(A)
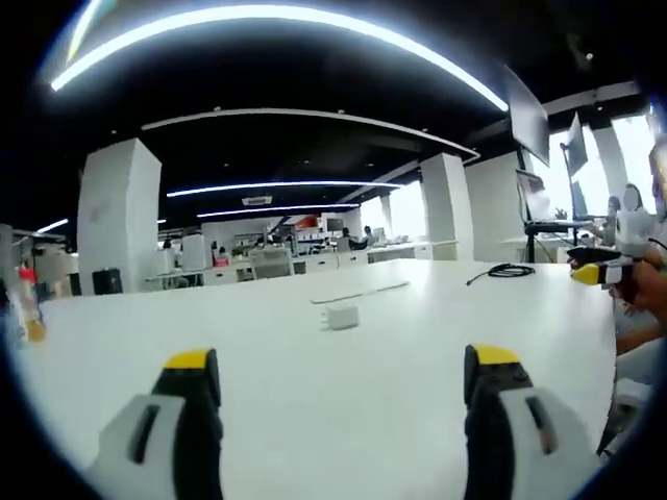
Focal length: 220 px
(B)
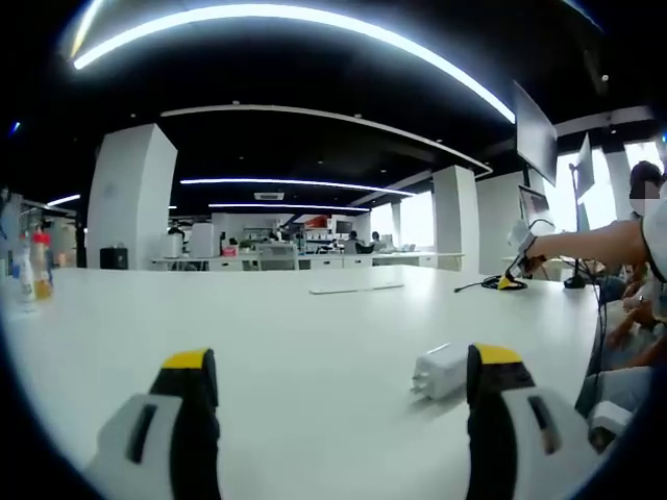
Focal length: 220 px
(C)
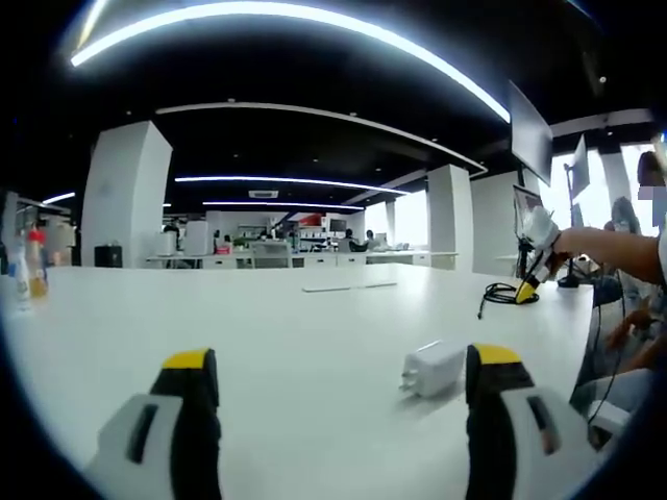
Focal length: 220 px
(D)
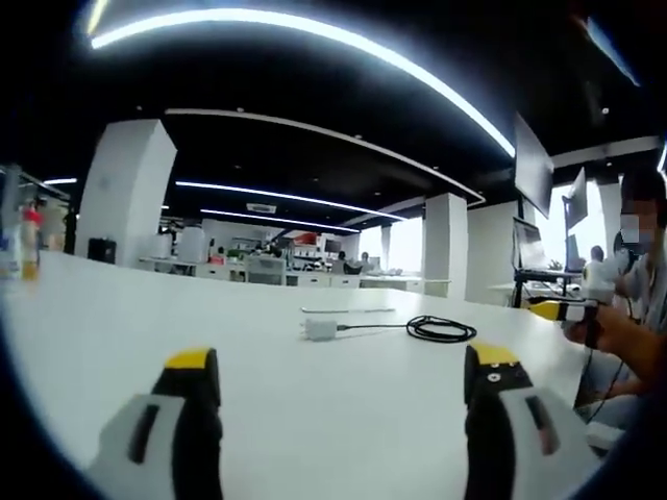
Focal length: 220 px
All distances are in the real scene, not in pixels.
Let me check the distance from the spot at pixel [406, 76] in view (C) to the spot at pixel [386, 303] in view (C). 2.76 m
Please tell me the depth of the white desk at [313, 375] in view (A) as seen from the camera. 0.22 m
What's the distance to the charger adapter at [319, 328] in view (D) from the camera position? 0.37 m
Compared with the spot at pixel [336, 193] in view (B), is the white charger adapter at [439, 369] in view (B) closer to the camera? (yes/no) yes
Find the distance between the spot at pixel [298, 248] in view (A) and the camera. 5.67 m
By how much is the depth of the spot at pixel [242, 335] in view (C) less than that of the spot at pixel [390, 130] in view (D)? 2.51 m
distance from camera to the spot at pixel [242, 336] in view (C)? 0.27 m
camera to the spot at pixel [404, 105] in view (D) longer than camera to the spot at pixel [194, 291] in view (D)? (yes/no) yes
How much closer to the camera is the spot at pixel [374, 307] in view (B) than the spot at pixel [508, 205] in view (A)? 3.29 m
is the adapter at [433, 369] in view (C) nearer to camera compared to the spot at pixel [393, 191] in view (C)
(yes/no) yes
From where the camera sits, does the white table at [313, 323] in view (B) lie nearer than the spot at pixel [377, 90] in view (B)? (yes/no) yes
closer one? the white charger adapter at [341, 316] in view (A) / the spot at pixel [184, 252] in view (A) the white charger adapter at [341, 316] in view (A)
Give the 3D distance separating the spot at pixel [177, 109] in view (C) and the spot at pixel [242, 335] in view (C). 3.25 m
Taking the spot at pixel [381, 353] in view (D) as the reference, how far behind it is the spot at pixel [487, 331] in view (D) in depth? 0.08 m
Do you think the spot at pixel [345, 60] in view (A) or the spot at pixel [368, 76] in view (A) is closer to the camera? the spot at pixel [345, 60] in view (A)
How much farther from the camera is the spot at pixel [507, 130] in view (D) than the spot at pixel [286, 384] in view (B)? 1.84 m
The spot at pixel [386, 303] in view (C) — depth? 0.46 m
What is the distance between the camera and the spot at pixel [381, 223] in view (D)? 6.31 m
